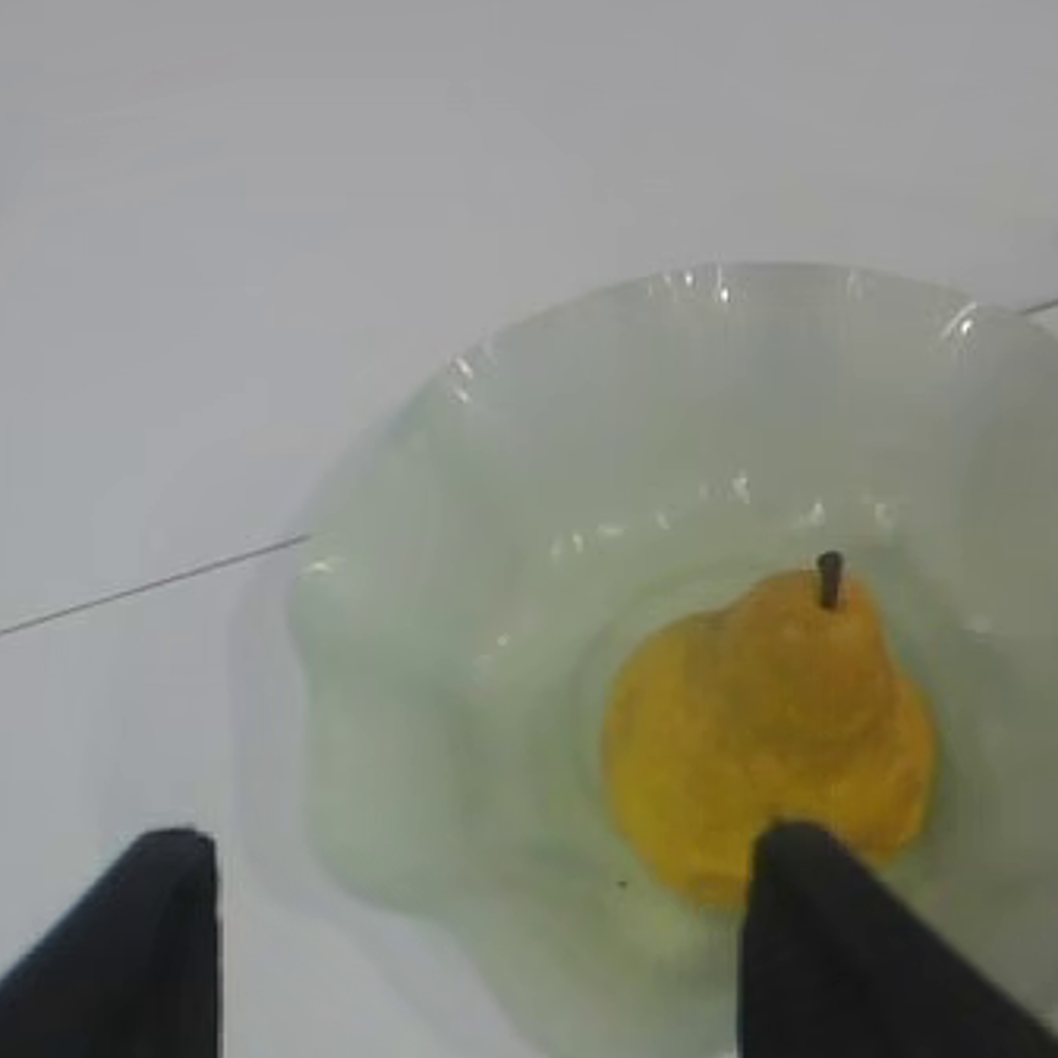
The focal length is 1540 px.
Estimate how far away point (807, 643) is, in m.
0.313
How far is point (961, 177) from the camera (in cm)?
50.0
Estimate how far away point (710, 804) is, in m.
0.330
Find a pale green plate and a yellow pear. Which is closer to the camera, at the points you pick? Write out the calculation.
Pale green plate: at (653, 445), depth: about 42.9 cm
Yellow pear: at (766, 713), depth: about 32.0 cm
Compare the depths: 32.0 < 42.9
Closer: yellow pear
